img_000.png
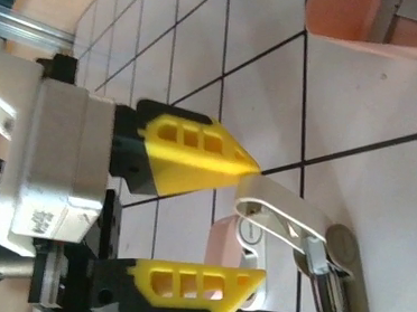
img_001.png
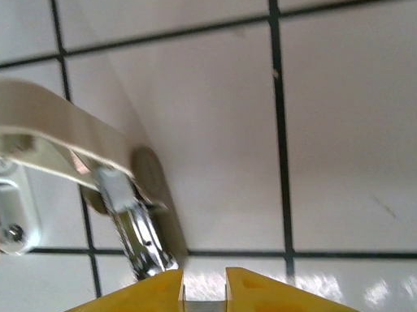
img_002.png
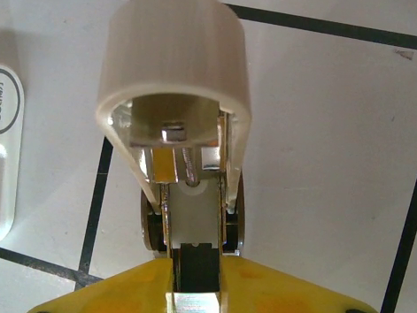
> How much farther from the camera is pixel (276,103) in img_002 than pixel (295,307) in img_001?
0.043 metres
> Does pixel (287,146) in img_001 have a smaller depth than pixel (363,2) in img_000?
Yes
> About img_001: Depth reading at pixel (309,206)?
Approx. 0.136 metres
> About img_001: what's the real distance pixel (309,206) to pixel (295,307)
Approx. 0.073 metres
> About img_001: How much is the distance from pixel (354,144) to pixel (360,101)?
Approx. 0.017 metres
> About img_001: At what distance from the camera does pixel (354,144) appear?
Approx. 0.129 metres
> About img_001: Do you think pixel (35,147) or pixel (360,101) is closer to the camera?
Pixel (35,147)
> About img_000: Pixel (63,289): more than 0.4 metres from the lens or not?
No
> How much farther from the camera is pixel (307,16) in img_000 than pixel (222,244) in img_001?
0.110 metres
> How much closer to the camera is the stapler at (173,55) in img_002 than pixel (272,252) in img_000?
0.249 metres
